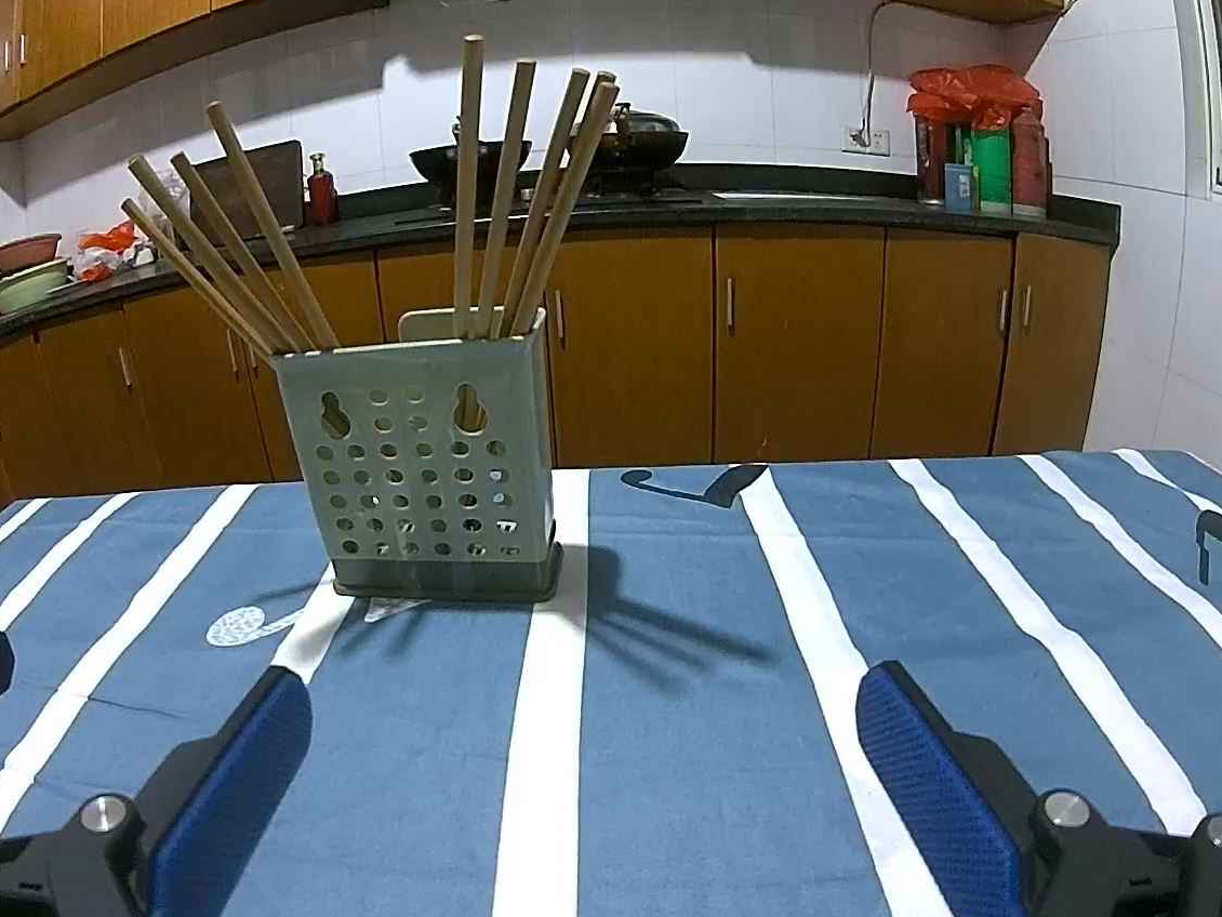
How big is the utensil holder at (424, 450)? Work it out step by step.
Real size: about 15.6 cm
Edges: (406, 314), (427, 598)
Size in the image = sqrt((427 - 406)^2 + (598 - 314)^2) = 285 px
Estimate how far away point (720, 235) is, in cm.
137.5
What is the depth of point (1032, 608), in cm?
30.9
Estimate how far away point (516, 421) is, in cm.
30.6
